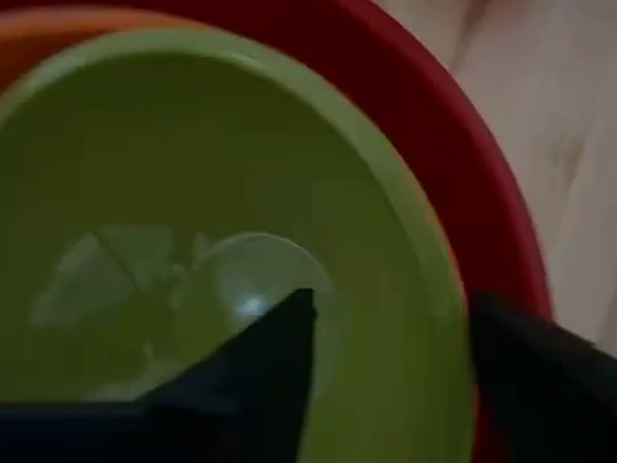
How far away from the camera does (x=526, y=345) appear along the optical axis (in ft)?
0.25

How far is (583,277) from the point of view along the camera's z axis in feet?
0.79

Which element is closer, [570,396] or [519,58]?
[570,396]

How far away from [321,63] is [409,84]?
0.105 feet

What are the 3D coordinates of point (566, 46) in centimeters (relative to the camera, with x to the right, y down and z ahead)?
(16.0, -11.6, 26.8)

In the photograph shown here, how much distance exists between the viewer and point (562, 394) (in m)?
0.07

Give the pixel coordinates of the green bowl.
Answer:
(159, 218)

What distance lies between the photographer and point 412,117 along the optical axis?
148 mm

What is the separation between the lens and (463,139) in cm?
14.0

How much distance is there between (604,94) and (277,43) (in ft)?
0.72

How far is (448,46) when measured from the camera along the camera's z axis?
266 millimetres

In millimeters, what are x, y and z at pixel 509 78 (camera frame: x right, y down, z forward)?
(121, -92, 263)

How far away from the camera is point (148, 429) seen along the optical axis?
3.6 centimetres

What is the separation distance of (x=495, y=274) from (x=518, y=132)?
0.15 metres

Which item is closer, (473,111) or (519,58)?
(473,111)

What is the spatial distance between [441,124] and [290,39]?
6.0 centimetres

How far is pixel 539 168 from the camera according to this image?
0.830 feet

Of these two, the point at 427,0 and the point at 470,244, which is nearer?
the point at 470,244
